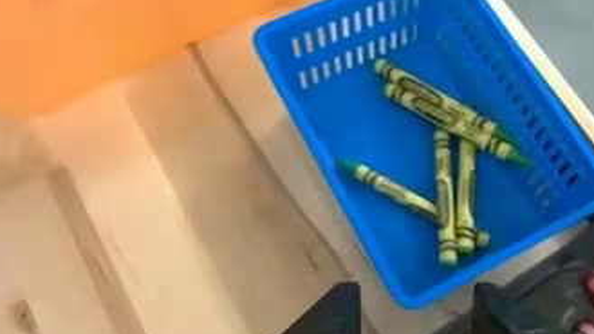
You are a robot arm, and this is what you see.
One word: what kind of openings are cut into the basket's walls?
Slots

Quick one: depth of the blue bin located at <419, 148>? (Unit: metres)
About 0.318 m.

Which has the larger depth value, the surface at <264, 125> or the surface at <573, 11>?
The surface at <573, 11>.

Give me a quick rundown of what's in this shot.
A blue plastic basket holding several green crayons sits on a light wooden surface, with something orange at the upper left and dark gripper parts at the bottom edge.

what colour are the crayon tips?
Green

